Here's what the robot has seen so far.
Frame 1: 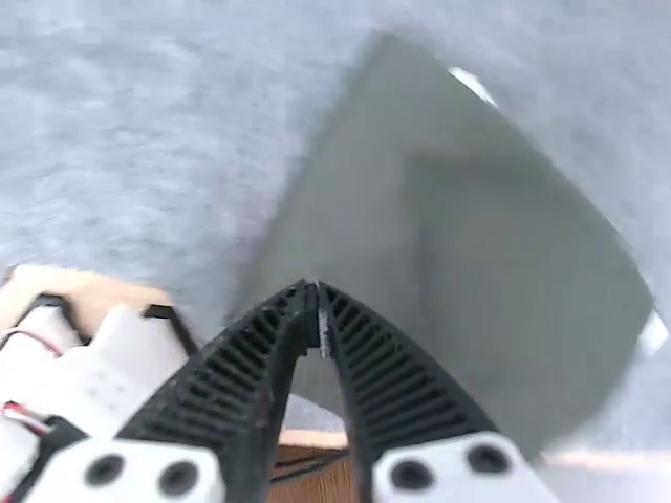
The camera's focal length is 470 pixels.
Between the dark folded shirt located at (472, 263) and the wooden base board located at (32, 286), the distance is 9 inches.
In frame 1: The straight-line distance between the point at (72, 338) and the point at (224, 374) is 7 inches.
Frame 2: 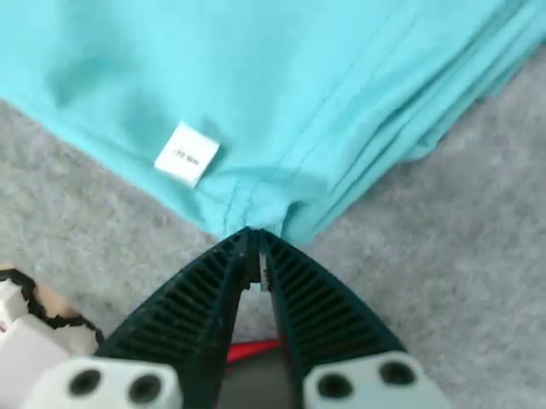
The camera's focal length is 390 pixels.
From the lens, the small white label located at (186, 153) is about 6 inches away.
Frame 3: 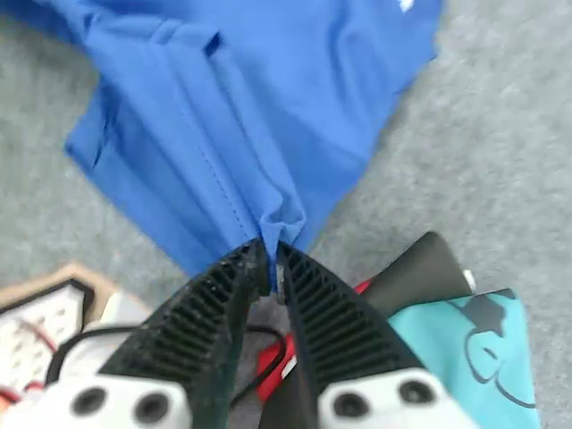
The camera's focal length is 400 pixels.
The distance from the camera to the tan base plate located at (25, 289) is 8 inches.
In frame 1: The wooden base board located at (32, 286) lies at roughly 10 inches from the camera.
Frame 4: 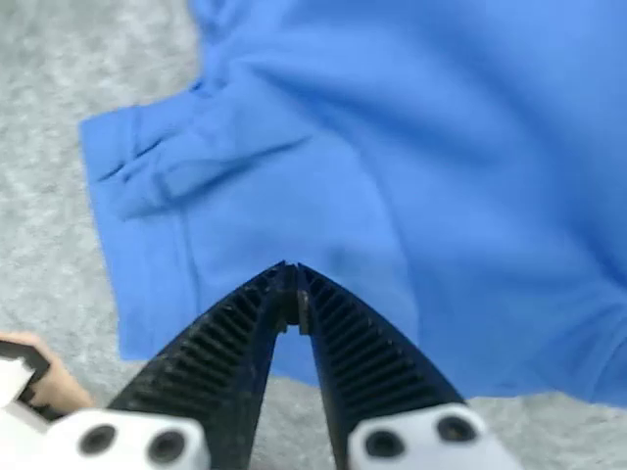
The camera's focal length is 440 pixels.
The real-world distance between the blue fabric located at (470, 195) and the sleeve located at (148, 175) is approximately 4 inches.
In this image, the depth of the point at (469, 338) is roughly 6 inches.
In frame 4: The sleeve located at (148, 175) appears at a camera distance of 6 inches.
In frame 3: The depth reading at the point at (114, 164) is 8 inches.
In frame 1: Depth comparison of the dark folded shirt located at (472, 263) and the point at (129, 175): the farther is the dark folded shirt located at (472, 263).
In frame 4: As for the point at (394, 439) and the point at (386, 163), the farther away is the point at (386, 163).
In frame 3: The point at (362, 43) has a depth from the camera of 9 inches.
